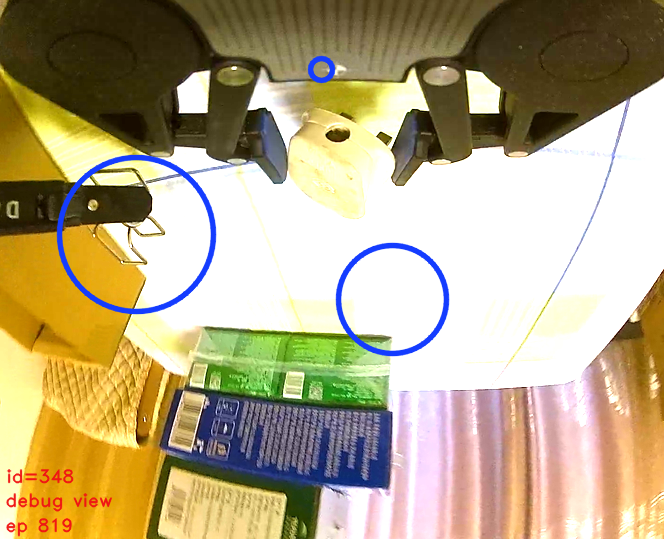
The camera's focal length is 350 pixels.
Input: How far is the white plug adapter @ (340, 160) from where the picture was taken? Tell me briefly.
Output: Roughly 12.8 centimetres from the viewpoint.
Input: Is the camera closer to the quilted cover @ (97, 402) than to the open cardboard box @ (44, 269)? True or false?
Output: False.
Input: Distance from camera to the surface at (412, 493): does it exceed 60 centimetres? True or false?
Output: True.
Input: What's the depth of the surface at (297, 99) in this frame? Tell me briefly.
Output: Depth: 20.6 centimetres.
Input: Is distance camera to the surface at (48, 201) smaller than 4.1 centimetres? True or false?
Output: False.
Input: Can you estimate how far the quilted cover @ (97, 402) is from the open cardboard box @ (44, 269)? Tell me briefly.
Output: I'd say 51.8 centimetres.
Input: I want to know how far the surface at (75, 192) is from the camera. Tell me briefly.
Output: 11.6 centimetres, roughly.
